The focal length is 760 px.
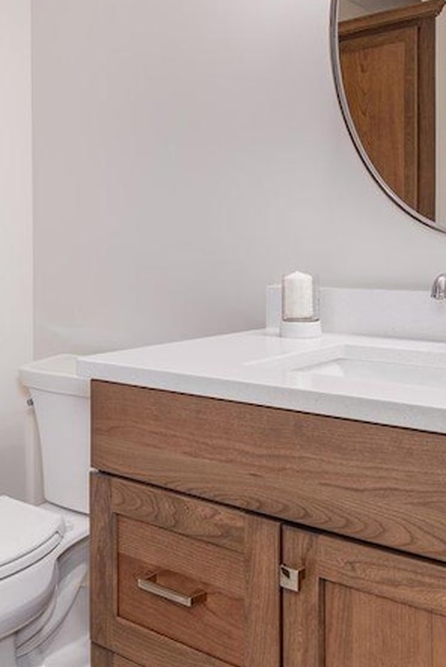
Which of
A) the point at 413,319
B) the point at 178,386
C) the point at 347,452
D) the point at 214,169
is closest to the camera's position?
the point at 347,452

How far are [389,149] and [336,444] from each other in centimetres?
77

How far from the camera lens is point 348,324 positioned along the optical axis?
161 centimetres

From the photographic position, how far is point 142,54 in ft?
6.63

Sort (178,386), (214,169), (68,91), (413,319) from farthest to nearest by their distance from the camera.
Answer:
(68,91), (214,169), (413,319), (178,386)

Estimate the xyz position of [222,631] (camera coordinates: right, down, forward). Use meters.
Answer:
(0.00, 0.43, 1.18)

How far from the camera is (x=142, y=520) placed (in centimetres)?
128

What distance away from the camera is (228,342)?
5.12ft

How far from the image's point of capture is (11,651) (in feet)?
5.69

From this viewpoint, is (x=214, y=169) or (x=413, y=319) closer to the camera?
(x=413, y=319)

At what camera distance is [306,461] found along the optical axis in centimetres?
104

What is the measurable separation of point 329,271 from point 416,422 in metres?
0.80

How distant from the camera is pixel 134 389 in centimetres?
126

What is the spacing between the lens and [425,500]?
3.04ft

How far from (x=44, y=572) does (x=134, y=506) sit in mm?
485

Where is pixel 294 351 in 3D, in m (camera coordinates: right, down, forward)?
(0.14, 0.03, 1.44)

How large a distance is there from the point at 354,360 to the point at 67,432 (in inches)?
32.5

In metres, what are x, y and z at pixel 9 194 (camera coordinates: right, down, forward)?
(-0.66, -0.44, 2.37)

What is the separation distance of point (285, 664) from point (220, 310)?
955 millimetres

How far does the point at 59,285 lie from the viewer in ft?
7.72

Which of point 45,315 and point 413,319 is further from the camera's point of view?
point 45,315

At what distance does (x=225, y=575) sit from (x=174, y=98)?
1255mm

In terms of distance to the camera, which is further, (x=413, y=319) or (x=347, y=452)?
(x=413, y=319)
